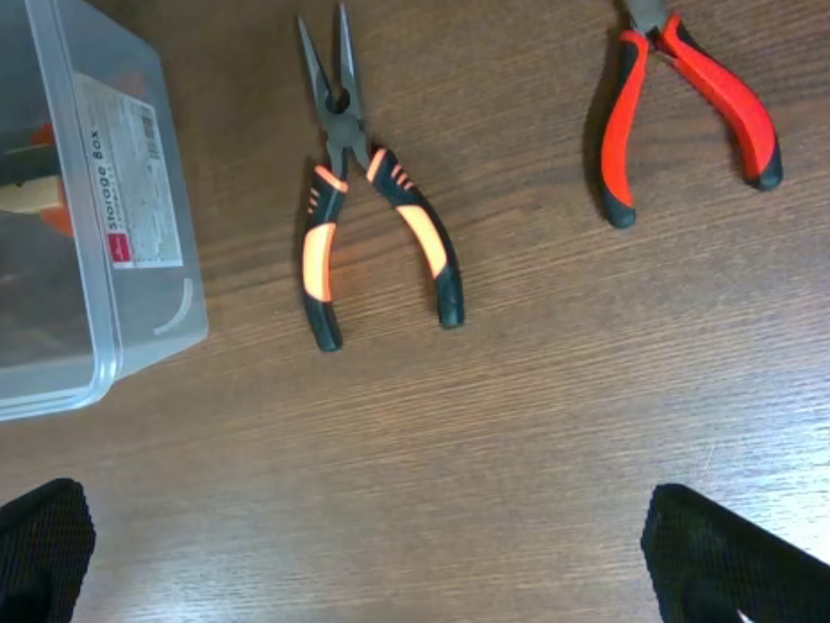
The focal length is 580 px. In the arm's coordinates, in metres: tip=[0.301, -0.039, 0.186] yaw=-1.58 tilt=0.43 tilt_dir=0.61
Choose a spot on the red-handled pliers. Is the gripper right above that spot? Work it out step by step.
Red-handled pliers: pixel (730, 95)
Going straight down, the gripper lands at: (468, 339)
Error right in the image ≈ 0.105 m
Error up in the image ≈ 0.108 m
Image right, in the arm's axes = (cos(yaw), sin(yaw)) = (cos(-1.58), sin(-1.58)) = (-0.009, -1.000)
Image up, in the arm's axes = (-sin(yaw), cos(yaw)) = (1.000, -0.009)
Move = error right × image right + error up × image up = 0.105 × (-0.009, -1.000) + 0.108 × (1.000, -0.009) = (0.107, -0.106) m
Goal = tip + move = (0.301, -0.039) + (0.107, -0.106) = (0.408, -0.145) m
Length of the move = √(0.107² + (-0.106)²) = 0.151 m
Lined up (within 0.02 m)? 0.151 ≥ 0.02, so no
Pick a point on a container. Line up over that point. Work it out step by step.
Container: pixel (4, 309)
Going straight down, the gripper lands at: (468, 339)
Error right in the image ≈ -0.283 m
Error up in the image ≈ 0.004 m
Image right, in the arm's axes = (cos(yaw), sin(yaw)) = (cos(-1.58), sin(-1.58)) = (-0.009, -1.000)
Image up, in the arm's axes = (-sin(yaw), cos(yaw)) = (1.000, -0.009)
Move = error right × image right + error up × image up = -0.283 × (-0.009, -1.000) + 0.004 × (1.000, -0.009) = (0.007, 0.283) m
Goal = tip + move = (0.301, -0.039) + (0.007, 0.283) = (0.308, 0.244) m
Length of the move = √(0.007² + 0.283²) = 0.283 m
Lined up to begin with (within 0.02 m)? 0.283 ≥ 0.02, so no
